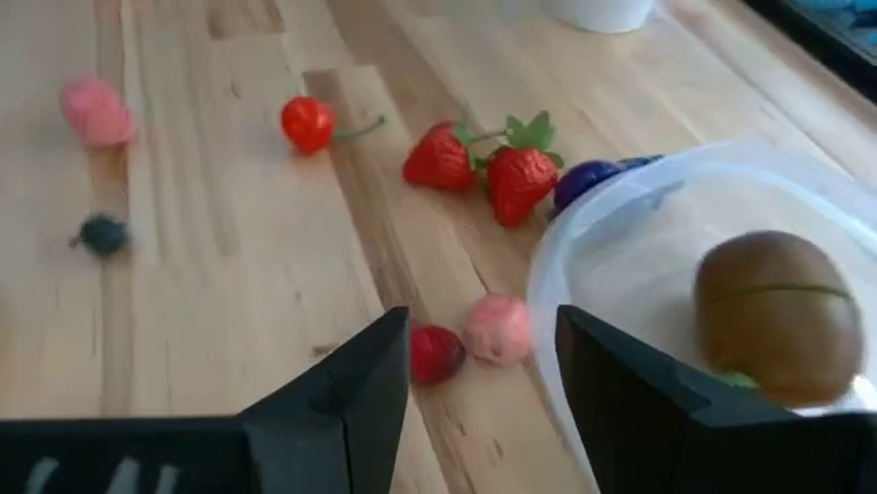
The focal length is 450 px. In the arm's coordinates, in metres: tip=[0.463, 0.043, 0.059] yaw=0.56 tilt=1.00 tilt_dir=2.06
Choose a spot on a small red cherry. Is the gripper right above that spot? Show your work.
Small red cherry: pixel (436, 345)
Spot straight below the gripper: (455, 407)
Offset right in the picture ≈ -0.009 m
Offset up in the picture ≈ 0.016 m
Picture right, in the arm's axes = (cos(yaw), sin(yaw)) = (cos(0.56), sin(0.56)) = (0.847, 0.531)
Picture up, in the arm's axes = (-sin(yaw), cos(yaw)) = (-0.531, 0.847)
Move = offset right × picture right + offset up × picture up = -0.009 × (0.847, 0.531) + 0.016 × (-0.531, 0.847) = (-0.016, 0.009) m
Goal = tip + move = (0.463, 0.043) + (-0.016, 0.009) = (0.447, 0.052) m
Length of the move = √((-0.016)² + 0.009²) = 0.018 m
Lined up (within 0.02 m)? 0.018 < 0.02, so yes
